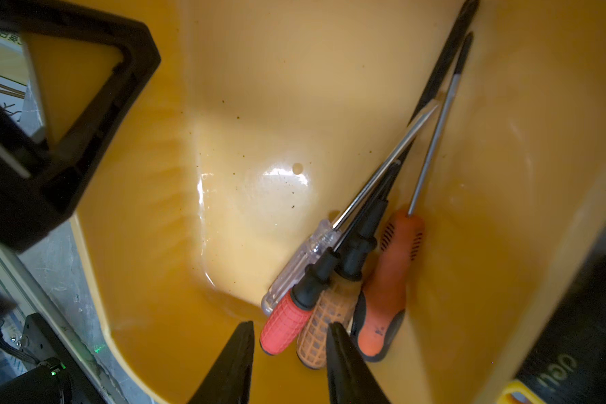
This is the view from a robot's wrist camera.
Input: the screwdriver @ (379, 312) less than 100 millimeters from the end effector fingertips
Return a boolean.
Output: True
